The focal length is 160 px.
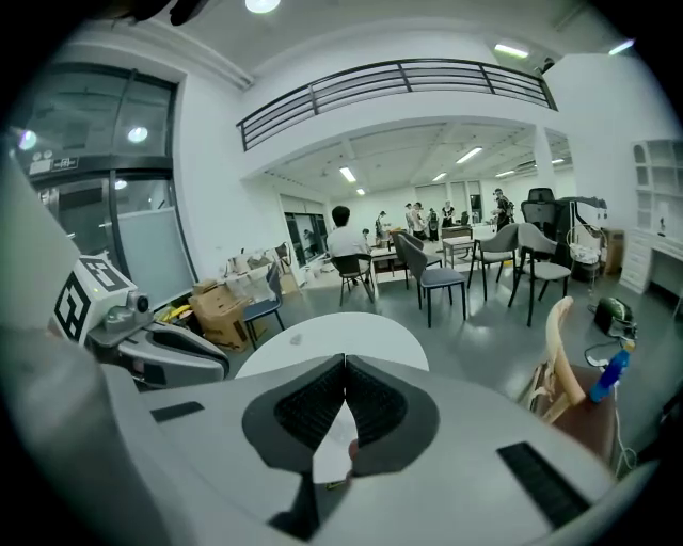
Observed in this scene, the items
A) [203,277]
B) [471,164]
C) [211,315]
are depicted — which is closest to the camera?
[211,315]

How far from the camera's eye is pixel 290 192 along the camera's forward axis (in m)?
4.316

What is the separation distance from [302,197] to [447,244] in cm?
448.1

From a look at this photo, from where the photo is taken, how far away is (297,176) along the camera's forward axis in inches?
156.50

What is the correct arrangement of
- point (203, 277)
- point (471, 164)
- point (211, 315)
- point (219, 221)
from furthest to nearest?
1. point (471, 164)
2. point (219, 221)
3. point (203, 277)
4. point (211, 315)

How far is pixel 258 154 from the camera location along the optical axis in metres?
2.300

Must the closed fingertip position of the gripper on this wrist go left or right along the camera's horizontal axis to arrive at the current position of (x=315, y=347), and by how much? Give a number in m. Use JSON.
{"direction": "left", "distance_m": 0.088}

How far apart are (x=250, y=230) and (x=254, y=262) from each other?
3.702 ft

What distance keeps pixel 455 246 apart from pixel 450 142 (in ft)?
9.013

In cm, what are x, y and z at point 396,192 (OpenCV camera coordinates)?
(168.6, -270.9, 493.9)

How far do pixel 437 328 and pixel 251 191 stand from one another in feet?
12.623

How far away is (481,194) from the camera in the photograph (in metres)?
3.987

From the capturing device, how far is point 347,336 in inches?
19.60

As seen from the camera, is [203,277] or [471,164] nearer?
[203,277]

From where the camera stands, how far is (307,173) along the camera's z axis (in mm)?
3910

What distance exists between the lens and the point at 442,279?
49.71 inches

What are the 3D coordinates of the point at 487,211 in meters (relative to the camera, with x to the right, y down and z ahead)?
(4.606, -2.021, 4.082)

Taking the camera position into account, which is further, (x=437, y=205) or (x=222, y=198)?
(x=437, y=205)

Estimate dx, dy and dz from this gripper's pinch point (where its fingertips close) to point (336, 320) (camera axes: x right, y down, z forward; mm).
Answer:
(-27, 122, 481)

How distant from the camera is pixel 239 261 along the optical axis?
6.317ft

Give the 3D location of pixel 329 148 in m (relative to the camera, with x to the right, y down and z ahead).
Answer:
(-0.339, -2.539, 2.798)

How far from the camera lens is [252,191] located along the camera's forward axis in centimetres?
286.4

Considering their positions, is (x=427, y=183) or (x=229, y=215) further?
(x=427, y=183)

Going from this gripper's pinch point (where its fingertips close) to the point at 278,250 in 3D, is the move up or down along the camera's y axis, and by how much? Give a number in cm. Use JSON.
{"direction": "up", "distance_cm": 43.7}

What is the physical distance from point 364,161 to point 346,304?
3704 mm

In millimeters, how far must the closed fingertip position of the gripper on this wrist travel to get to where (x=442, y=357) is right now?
1289

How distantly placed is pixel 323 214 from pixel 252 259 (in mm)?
4494
